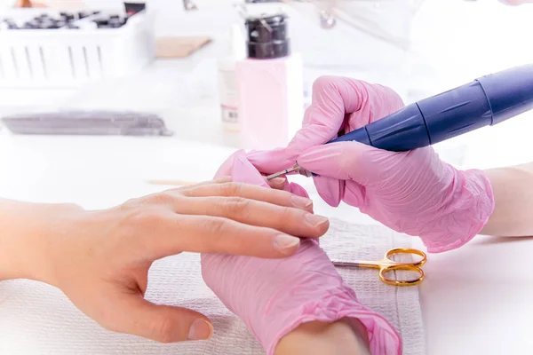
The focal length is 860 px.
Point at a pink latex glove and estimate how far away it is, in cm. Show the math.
Position in the image: (382, 171)
Edge pixels: (306, 116), (478, 232)
Size in the image = √((478 - 306)² + (232 - 116)²) = 207 px
Actual size ≈ 16.3 cm
Depth = focal length × actual size / size in the image = 860 × 16.3 / 207 = 67.7 cm
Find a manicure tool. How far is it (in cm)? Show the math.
Position in the image: (393, 266)
Edge pixels: (333, 264), (421, 267)
Size in the image = √((421 - 333)² + (267 - 264)²) = 88 px
Actual size ≈ 6.9 cm
Depth = focal length × actual size / size in the image = 860 × 6.9 / 88 = 67.4 cm
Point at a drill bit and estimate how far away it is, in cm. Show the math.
Position in the image: (289, 171)
Edge pixels: (266, 177), (311, 173)
Size in the image = √((311 - 266)² + (177 - 173)²) = 45 px
Actual size ≈ 3.4 cm
Depth = focal length × actual size / size in the image = 860 × 3.4 / 45 = 65.0 cm
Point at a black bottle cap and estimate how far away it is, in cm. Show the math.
Position in the image: (267, 37)
Edge pixels: (265, 17), (270, 59)
Size in the image = √((270 - 265)² + (59 - 17)²) = 42 px
Actual size ≈ 4.4 cm
Depth = focal length × actual size / size in the image = 860 × 4.4 / 42 = 90.1 cm
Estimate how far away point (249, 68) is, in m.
0.92
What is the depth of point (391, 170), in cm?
63.9
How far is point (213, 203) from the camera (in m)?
0.60
